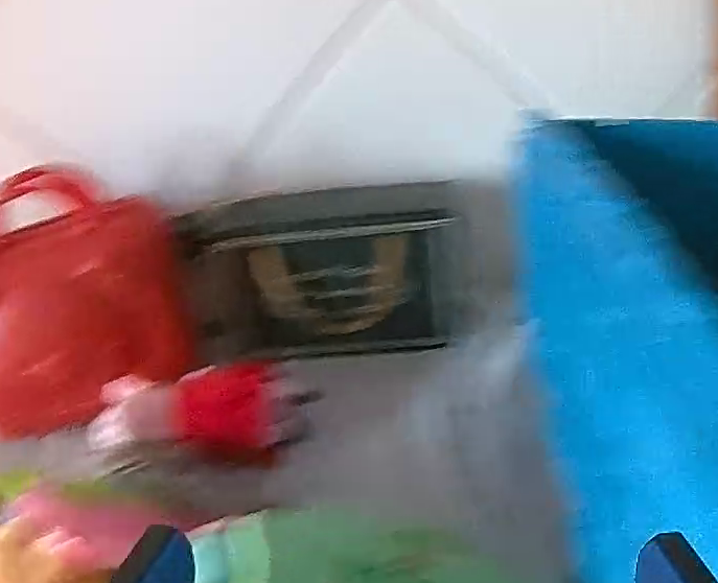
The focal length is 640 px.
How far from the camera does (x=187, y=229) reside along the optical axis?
0.750 meters

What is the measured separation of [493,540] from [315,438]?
0.732ft

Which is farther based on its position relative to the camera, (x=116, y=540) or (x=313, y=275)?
(x=313, y=275)

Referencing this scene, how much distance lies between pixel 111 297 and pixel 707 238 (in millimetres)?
597

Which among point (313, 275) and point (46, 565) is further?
point (313, 275)

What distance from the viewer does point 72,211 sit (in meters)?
0.643

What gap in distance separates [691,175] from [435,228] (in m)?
0.271

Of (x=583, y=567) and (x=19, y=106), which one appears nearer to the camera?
(x=583, y=567)

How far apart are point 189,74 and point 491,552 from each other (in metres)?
0.619

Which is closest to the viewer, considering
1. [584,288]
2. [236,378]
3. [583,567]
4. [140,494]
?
[584,288]

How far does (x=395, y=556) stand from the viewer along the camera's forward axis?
0.398 metres

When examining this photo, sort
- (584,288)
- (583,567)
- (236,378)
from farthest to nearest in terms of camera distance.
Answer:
(236,378) → (583,567) → (584,288)

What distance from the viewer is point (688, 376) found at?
0.720 feet

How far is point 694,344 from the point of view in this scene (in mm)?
219

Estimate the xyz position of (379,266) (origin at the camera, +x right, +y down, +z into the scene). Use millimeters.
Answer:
(23, -27, 703)

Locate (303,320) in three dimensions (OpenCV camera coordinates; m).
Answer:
(-0.063, 0.032, 0.735)

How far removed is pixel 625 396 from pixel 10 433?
0.657 m

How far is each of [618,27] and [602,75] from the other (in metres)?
0.071

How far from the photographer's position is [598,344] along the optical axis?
0.336 metres

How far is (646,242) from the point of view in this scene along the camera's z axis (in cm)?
28.2

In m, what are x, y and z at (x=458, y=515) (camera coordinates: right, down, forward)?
(0.082, 0.188, 0.513)

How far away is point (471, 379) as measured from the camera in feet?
2.247

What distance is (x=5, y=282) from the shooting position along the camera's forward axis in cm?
59.7
